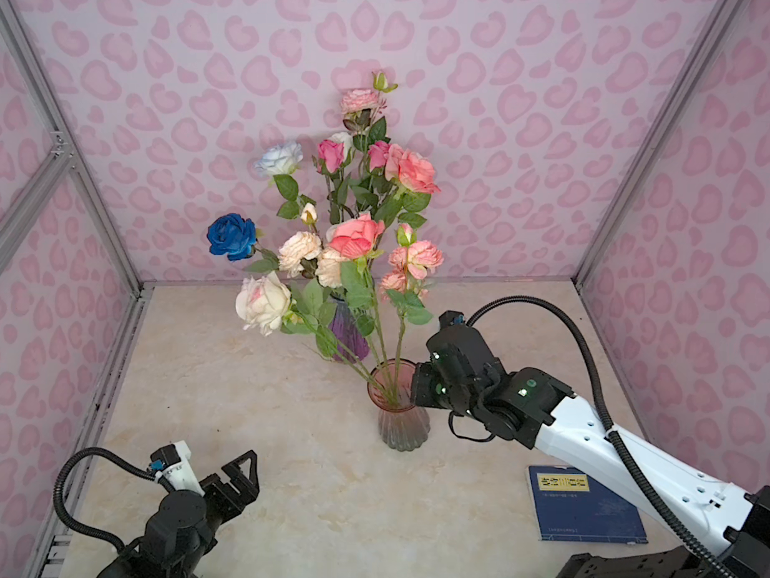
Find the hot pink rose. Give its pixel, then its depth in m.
(377, 153), 0.828 m
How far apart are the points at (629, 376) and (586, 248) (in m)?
0.33
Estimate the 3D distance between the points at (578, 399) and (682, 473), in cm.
11.3
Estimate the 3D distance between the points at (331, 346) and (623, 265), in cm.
80.7
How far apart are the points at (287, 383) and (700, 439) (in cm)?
81.8
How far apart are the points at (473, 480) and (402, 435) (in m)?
0.18
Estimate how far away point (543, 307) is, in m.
0.65
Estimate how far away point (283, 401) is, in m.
1.01
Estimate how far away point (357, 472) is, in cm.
90.8
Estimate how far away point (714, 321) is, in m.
0.85
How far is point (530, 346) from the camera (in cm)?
110.5
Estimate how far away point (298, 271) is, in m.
0.70
